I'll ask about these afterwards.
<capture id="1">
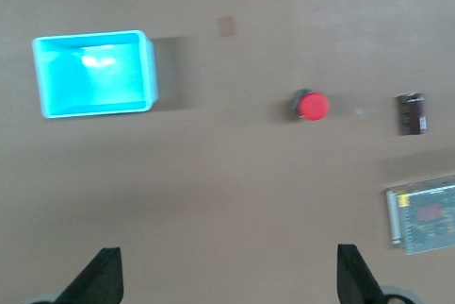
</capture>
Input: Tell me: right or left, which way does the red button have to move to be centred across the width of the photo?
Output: left
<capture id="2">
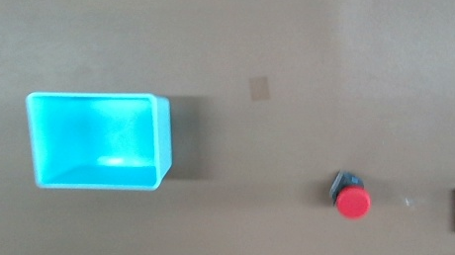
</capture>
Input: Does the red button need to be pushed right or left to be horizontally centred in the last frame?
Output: left
